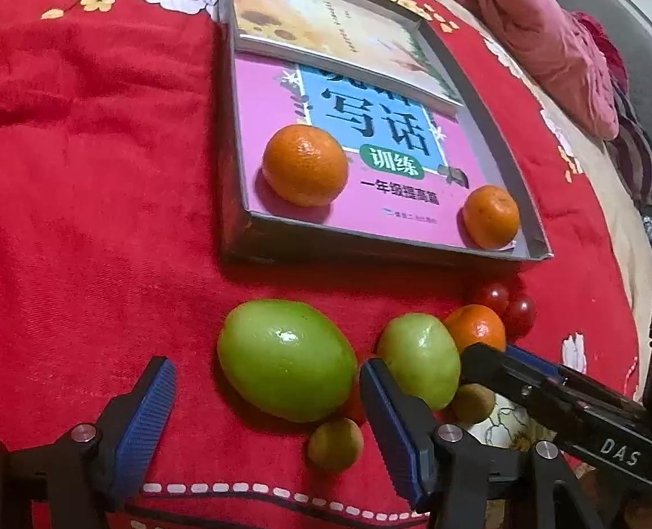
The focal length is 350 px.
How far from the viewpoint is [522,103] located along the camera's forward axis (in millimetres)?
398

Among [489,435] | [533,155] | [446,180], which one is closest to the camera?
[489,435]

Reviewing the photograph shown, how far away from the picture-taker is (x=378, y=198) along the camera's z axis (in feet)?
0.635

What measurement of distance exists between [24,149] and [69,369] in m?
0.110

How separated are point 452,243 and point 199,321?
0.521ft

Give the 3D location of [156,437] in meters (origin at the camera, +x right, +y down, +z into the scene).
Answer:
(-0.049, 0.052, 0.085)

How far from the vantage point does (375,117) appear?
0.735 feet

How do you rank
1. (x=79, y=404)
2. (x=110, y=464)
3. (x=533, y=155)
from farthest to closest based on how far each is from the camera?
(x=533, y=155) → (x=79, y=404) → (x=110, y=464)

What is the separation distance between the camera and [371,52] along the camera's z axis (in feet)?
0.823

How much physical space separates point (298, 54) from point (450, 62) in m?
0.188

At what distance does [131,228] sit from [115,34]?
0.135m

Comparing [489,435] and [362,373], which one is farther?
[489,435]

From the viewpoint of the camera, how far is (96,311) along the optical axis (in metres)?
0.104

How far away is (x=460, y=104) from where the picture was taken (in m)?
0.277

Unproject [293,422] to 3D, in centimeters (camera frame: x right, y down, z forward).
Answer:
(-1.2, 6.5, 13.3)

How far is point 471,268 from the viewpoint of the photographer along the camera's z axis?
0.642 ft

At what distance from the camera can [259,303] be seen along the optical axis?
0.398ft

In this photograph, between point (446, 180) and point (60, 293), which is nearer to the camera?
point (60, 293)

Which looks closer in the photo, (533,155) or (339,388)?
(339,388)

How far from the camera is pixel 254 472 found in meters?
0.117

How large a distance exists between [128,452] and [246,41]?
22.3 cm

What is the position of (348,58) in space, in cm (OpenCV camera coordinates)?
(2.2, -15.0, 22.5)

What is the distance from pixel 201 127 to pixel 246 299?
0.093 meters
